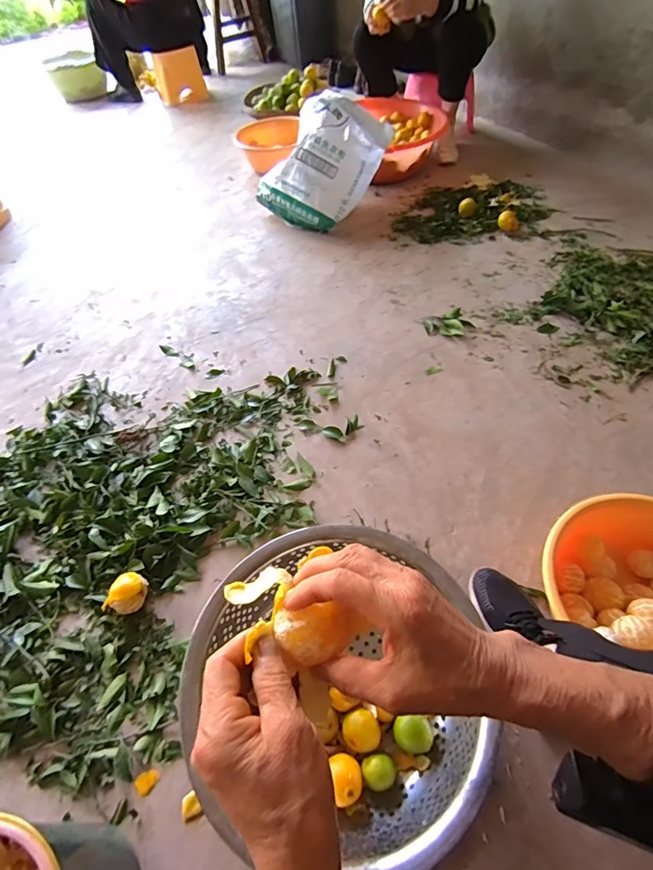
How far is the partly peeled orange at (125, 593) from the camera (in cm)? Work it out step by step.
Endpoints: (137, 573), (118, 614)
Physical size: about 8.1 cm
Apparent size = sqrt((137 - 118)^2 + (614 - 573)^2) = 45 px
Focal length: about 440 px
Distance from the camera = focal length * physical size / apparent size = 440 * 8.1 / 45 = 79.2 cm
